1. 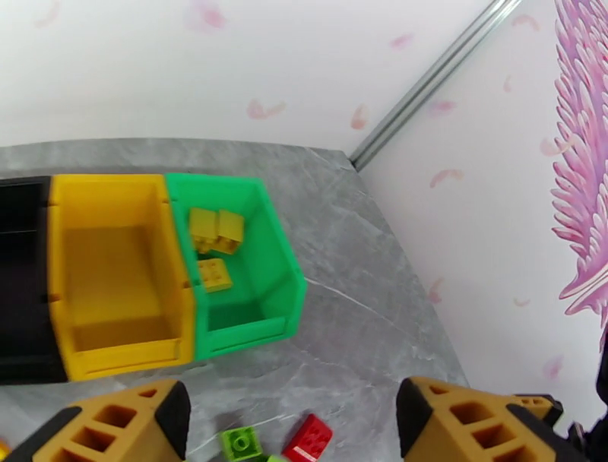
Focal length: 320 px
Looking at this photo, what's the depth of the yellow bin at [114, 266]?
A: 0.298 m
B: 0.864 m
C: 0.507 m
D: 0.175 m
A
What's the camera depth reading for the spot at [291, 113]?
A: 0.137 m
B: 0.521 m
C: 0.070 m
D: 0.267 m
B
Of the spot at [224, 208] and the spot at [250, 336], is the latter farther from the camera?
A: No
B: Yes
A
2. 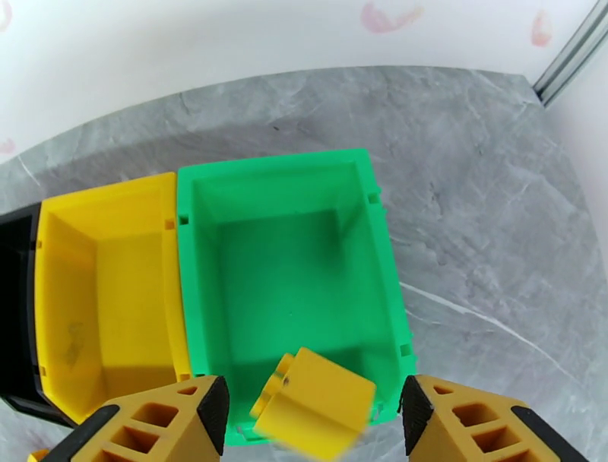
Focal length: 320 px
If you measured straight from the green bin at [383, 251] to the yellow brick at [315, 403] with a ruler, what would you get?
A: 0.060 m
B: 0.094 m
B
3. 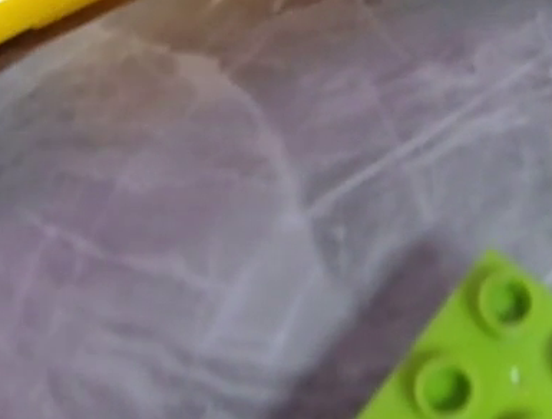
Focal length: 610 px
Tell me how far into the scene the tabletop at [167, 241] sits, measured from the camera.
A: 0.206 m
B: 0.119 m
B
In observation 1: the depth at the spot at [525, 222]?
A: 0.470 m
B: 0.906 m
A
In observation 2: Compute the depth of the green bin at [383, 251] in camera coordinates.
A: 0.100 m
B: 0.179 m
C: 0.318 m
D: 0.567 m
B
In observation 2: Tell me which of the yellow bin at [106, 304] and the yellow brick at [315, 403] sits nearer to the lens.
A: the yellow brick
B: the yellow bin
A
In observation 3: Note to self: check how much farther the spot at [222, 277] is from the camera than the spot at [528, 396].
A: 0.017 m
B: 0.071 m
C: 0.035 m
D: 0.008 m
C
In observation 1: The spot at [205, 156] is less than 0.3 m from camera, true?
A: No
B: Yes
A
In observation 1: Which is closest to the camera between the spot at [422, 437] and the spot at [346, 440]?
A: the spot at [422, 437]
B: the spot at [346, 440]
A
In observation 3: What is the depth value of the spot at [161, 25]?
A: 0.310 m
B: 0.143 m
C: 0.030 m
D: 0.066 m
B
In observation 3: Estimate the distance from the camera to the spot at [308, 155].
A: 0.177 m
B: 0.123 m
B
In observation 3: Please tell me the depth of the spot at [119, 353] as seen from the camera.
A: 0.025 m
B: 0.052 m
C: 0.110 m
C
